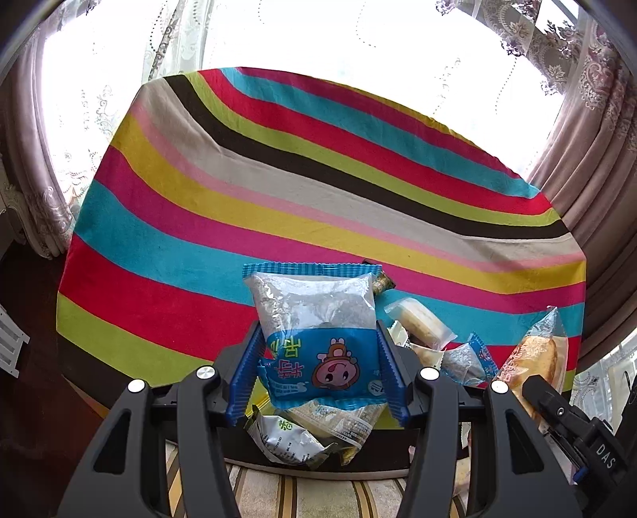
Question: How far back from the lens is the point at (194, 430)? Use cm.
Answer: Roughly 5 cm.

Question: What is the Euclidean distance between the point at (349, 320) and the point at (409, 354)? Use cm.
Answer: Roughly 3 cm.

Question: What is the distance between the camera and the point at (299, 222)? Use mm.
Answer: Roughly 338 mm.

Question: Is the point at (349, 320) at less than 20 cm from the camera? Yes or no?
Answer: Yes.

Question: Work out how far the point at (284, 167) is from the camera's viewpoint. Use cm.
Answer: Roughly 38 cm.

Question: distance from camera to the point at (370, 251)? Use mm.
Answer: Roughly 343 mm.

